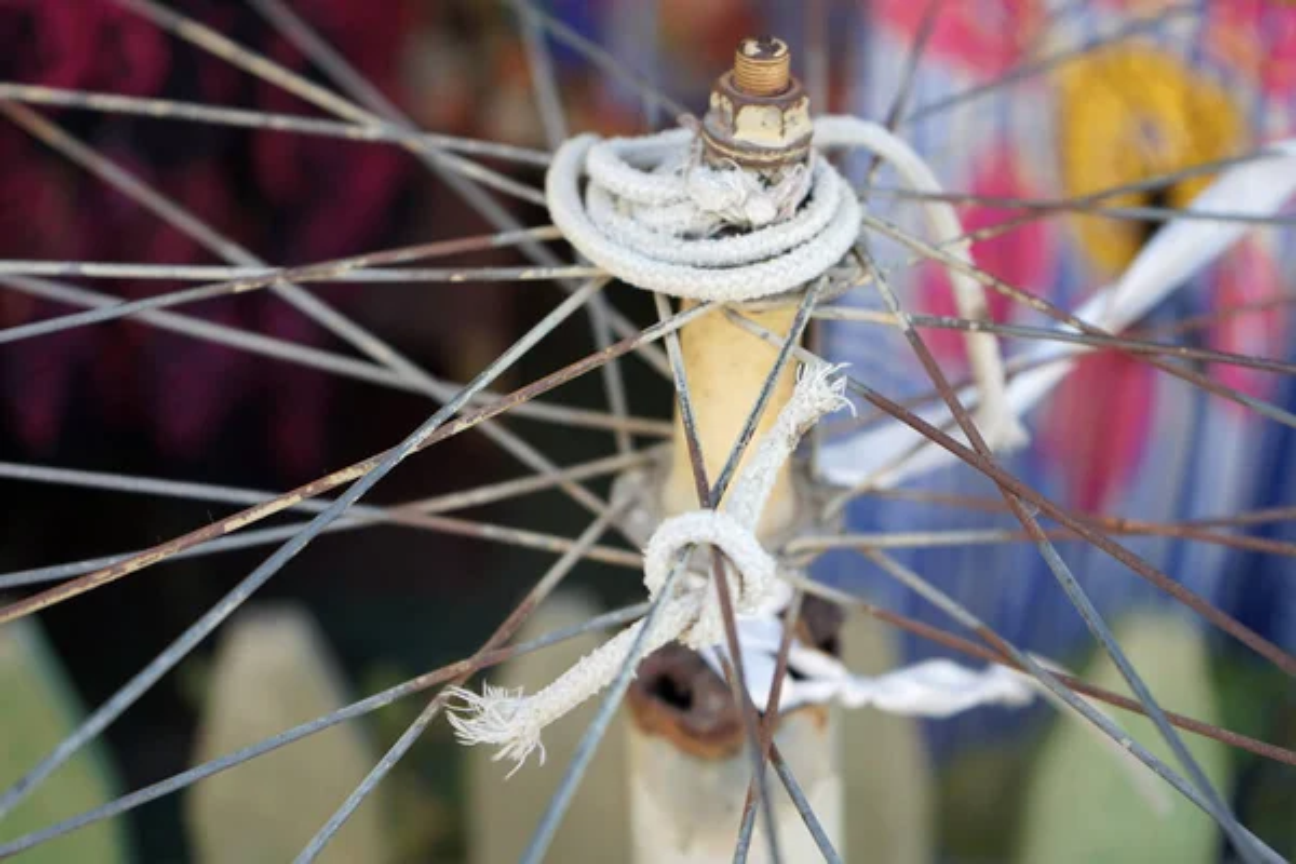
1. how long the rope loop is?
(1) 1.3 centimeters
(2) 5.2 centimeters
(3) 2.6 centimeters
(2)
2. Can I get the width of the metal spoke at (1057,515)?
0.2 centimeters
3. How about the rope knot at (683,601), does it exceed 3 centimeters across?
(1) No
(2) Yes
(1)
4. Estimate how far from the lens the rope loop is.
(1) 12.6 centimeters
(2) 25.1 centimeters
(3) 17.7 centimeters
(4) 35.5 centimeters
(4)
